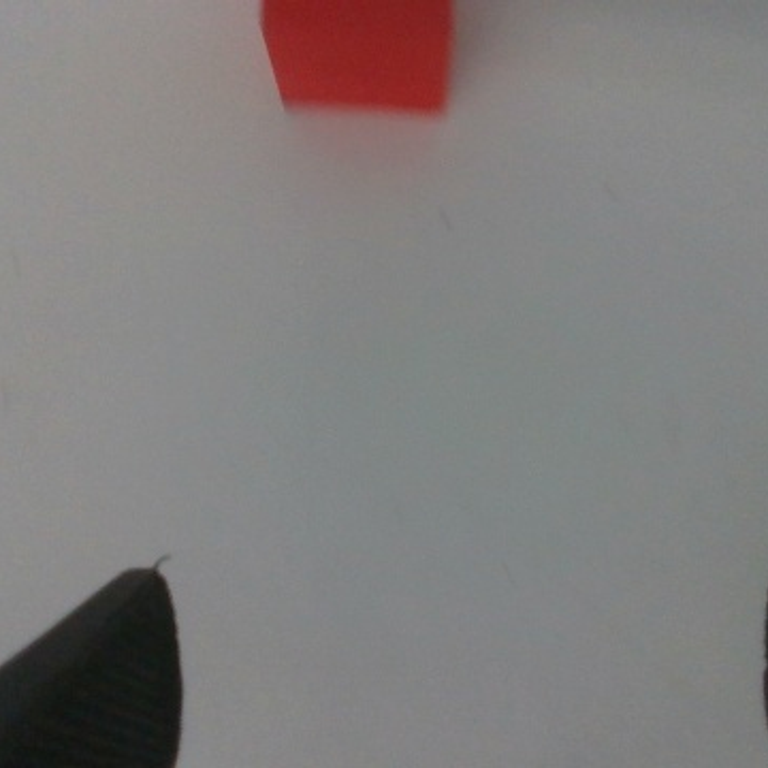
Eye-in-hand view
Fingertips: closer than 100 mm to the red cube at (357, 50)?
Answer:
No.
